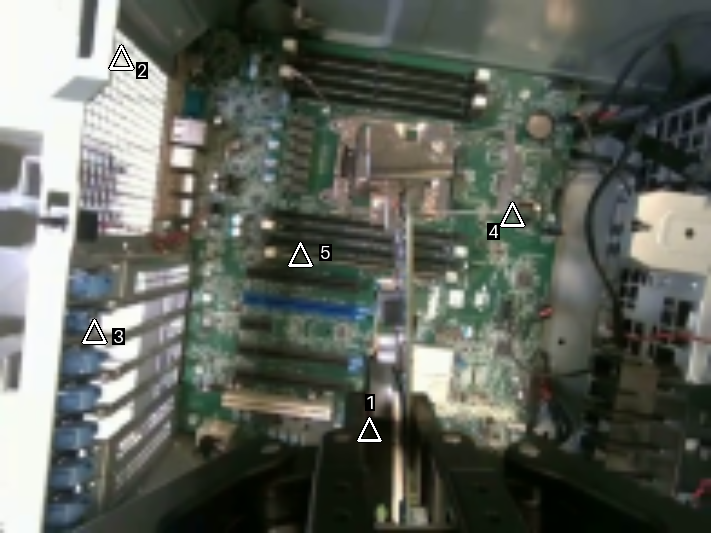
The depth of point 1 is 13 centimeters.
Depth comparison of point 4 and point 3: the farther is point 4.
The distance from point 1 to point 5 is 22 centimeters.
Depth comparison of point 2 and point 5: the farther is point 5.
